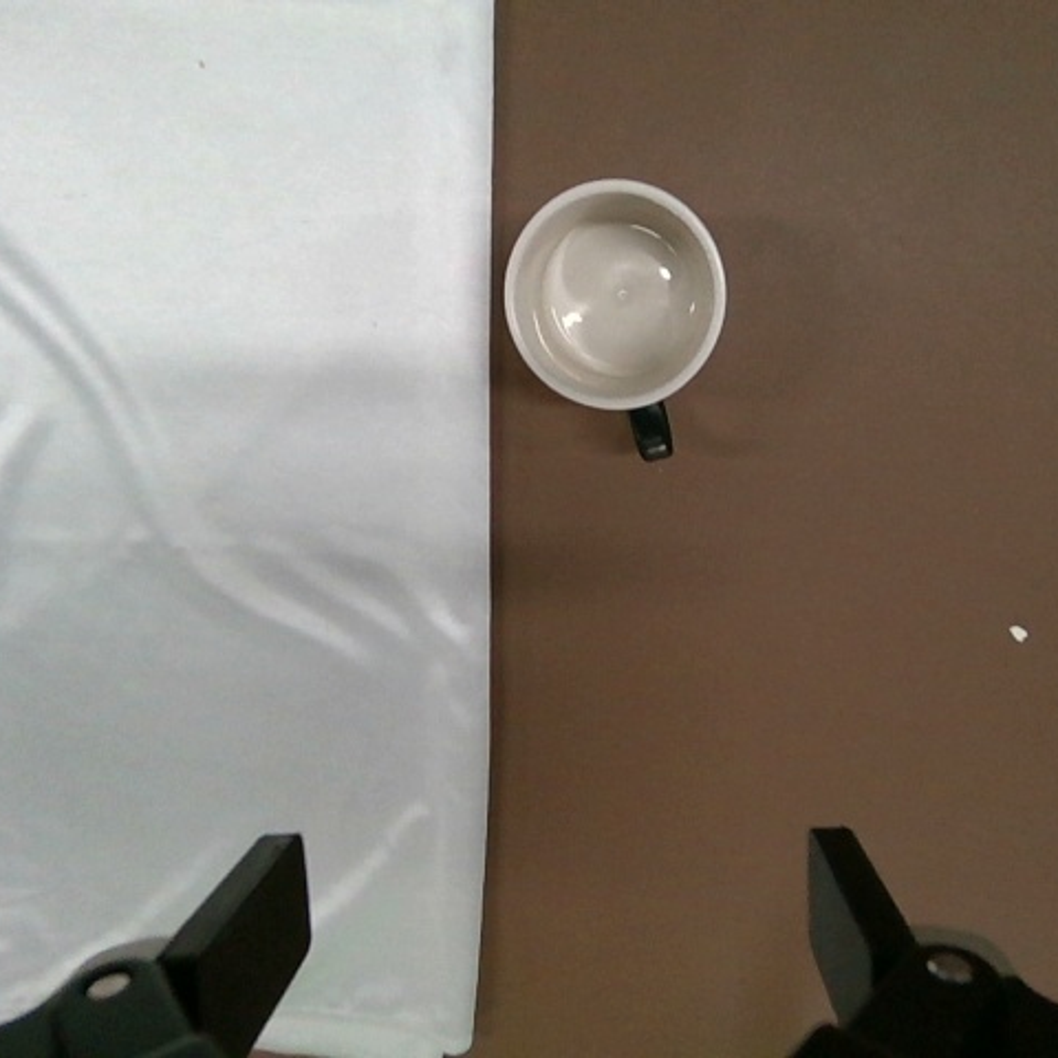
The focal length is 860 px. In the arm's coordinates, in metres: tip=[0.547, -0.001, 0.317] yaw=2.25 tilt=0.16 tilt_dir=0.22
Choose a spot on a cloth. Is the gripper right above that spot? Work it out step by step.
Cloth: at (197, 219)
Going straight down, the gripper lands at: (632, 490)
Offset right in the image: about -0.227 m
Offset up in the image: about 0.144 m
Image right, in the arm's axes = (cos(yaw), sin(yaw)) = (cos(2.25), sin(2.25)) = (-0.628, 0.778)
Image up, in the arm's axes = (-sin(yaw), cos(yaw)) = (-0.778, -0.628)
Move = offset right * image right + offset up * image up = -0.227 * (-0.628, 0.778) + 0.144 * (-0.778, -0.628) = (0.031, -0.267) m
Target = tip + move = (0.547, -0.001) + (0.031, -0.267) = (0.578, -0.268) m
Distance to move = sqrt(0.031^2 + (-0.267)^2) = 0.269 m
Lined up (within 0.02 m)? 0.269 >= 0.02, so no
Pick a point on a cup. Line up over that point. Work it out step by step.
Cup: at (618, 287)
Going straight down, the gripper lands at: (632, 490)
Offset right in the image: about -0.007 m
Offset up in the image: about 0.107 m
Image right, in the arm's axes = (cos(yaw), sin(yaw)) = (cos(2.25), sin(2.25)) = (-0.628, 0.778)
Image up, in the arm's axes = (-sin(yaw), cos(yaw)) = (-0.778, -0.628)
Move = offset right * image right + offset up * image up = -0.007 * (-0.628, 0.778) + 0.107 * (-0.778, -0.628) = (-0.079, -0.073) m
Target = tip + move = (0.547, -0.001) + (-0.079, -0.073) = (0.468, -0.074) m
Distance to move = sqrt((-0.079)^2 + (-0.073)^2) = 0.108 m
Lined up before the move (within 0.02 m)? 0.108 >= 0.02, so no
